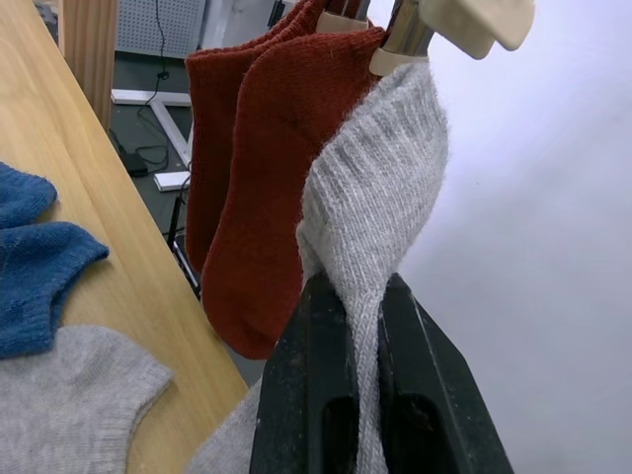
Find a soft grey sock. Give the pixel, then the depth in metres. (Use "absent" if it's out of view.)
=> column 380, row 167, 0.073 metres
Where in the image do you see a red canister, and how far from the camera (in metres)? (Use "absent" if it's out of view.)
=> absent
what is distance of the spot at pixel column 223, row 28 to the camera
Tell me briefly.
=> It's 1.192 metres away.
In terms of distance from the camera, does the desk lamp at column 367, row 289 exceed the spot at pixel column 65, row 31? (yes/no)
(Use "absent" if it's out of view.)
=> absent
